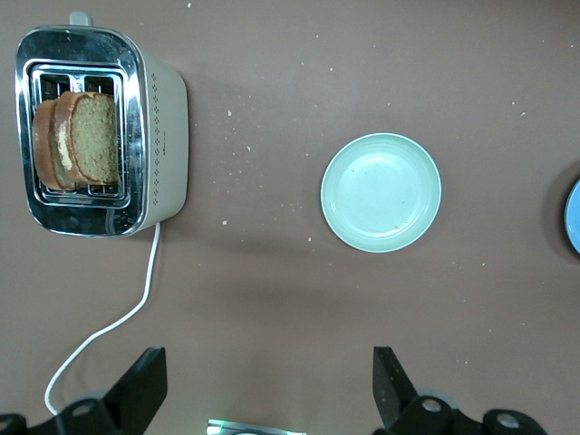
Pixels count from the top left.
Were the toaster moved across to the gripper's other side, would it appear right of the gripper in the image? Yes
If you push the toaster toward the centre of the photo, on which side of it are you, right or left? Left
